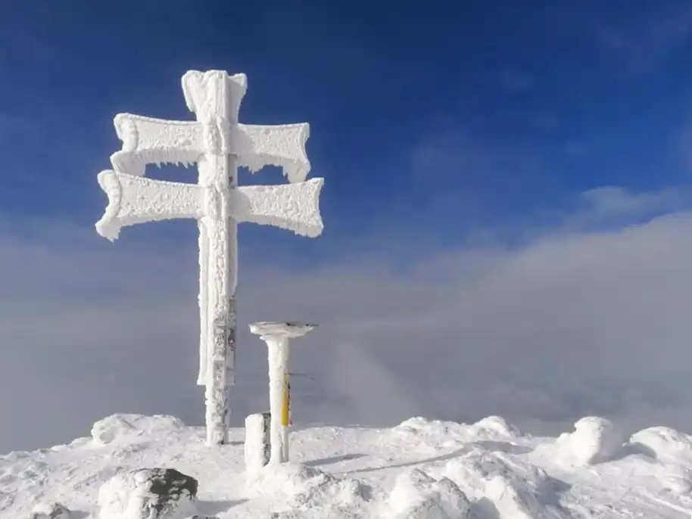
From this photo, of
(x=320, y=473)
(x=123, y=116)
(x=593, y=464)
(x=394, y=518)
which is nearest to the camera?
(x=394, y=518)

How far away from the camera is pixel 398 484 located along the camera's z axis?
845cm

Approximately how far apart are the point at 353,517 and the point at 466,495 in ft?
5.08

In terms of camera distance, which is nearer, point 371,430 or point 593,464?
point 593,464

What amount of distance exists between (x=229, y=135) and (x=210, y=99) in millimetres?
840

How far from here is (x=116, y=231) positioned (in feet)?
42.1

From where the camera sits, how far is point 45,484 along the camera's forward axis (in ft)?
35.5

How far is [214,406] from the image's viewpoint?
40.3ft

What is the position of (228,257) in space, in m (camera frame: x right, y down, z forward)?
(-2.37, -0.04, 12.79)

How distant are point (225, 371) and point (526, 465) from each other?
5.84 meters

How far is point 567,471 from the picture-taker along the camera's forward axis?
1055 cm

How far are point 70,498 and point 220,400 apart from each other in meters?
3.17

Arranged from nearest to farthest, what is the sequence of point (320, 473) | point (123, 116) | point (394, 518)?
point (394, 518), point (320, 473), point (123, 116)

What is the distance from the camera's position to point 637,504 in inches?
368

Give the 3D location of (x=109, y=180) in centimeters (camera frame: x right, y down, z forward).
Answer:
(-473, -158, 1270)

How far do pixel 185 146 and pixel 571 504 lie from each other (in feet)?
31.3

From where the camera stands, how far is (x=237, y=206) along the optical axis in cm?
1304

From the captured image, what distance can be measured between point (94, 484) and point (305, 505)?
4.44m

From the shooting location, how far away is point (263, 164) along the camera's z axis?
13820 millimetres

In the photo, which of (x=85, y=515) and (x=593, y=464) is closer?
(x=85, y=515)

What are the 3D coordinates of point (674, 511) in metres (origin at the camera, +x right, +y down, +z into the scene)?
(4.76, 3.66, 9.22)

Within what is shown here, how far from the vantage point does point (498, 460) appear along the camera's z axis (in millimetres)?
10016
